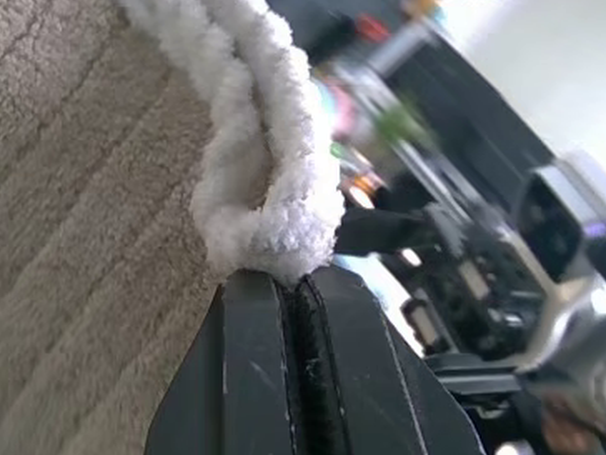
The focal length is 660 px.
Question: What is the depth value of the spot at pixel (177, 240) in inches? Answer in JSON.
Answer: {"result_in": 4.1}

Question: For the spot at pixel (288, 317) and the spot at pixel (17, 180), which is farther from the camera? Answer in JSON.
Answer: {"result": "spot at pixel (17, 180)"}

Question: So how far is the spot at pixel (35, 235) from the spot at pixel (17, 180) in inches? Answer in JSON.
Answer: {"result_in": 0.4}

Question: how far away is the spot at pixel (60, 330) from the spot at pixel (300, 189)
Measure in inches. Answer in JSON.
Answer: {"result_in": 1.9}

